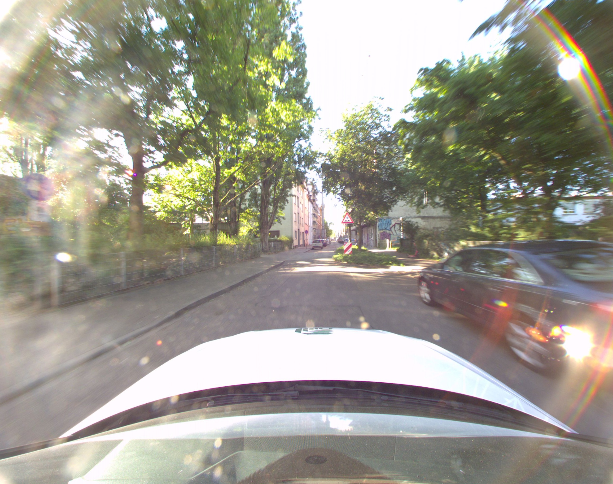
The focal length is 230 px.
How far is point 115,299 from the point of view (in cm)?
579

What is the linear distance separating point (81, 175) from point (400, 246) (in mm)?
21244

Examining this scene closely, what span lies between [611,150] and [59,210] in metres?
45.5

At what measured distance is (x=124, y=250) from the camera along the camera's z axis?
23.2ft

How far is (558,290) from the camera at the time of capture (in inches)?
95.5

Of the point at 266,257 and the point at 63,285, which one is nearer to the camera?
the point at 63,285

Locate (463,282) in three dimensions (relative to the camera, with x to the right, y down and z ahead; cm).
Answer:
(250, 67, 375)

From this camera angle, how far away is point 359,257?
45.6 ft

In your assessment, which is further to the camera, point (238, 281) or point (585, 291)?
point (238, 281)

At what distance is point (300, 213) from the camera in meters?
42.1

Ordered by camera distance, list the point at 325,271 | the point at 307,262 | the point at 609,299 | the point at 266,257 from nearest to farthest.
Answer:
the point at 609,299 < the point at 325,271 < the point at 307,262 < the point at 266,257

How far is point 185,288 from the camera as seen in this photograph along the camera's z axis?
7.19 metres

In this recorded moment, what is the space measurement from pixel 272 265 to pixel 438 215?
25991mm

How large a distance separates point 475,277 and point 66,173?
29.8ft

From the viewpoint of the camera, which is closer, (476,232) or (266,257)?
(476,232)

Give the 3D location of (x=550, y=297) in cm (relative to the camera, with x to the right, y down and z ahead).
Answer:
(254, 60, 243)

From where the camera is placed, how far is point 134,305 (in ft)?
17.4

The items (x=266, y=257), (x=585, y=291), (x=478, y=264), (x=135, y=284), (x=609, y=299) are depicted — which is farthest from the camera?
(x=266, y=257)

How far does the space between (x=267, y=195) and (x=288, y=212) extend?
11.0 meters

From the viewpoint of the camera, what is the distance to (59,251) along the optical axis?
5.11 m

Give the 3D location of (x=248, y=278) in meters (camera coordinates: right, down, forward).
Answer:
(-2.50, 1.53, 9.28)

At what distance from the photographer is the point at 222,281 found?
27.5 ft

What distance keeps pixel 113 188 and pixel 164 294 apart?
3091 centimetres
